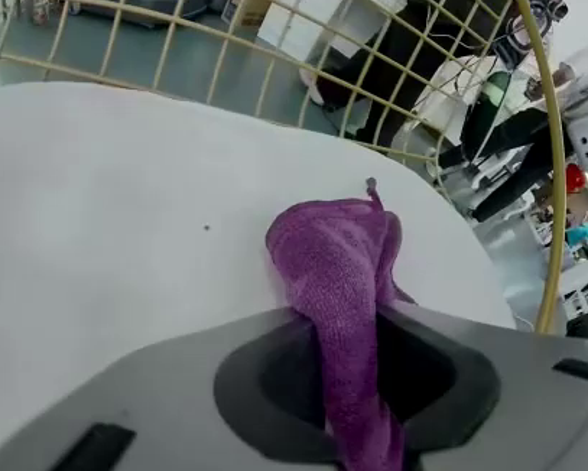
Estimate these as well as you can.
Can you see the cloth? True or false?
true
